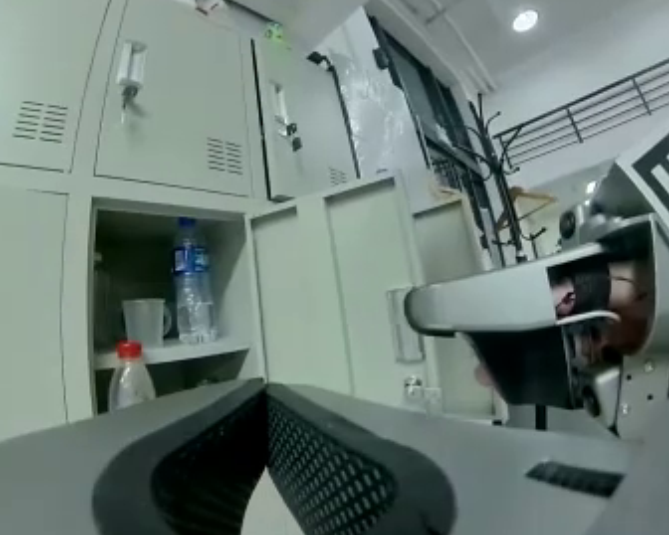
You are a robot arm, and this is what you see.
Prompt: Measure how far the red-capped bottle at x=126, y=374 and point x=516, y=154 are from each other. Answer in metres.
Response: 6.44m

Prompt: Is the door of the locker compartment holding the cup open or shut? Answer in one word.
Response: Open

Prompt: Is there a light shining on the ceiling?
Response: Yes, there is.

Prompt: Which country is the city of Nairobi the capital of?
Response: Nairobi is the capital of Kenya.

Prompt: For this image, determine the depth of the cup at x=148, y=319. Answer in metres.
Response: 0.40m

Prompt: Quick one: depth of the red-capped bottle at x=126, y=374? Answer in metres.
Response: 0.32m

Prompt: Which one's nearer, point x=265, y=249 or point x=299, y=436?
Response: Point x=299, y=436

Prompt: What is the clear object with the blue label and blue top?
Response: It is a plastic water bottle.

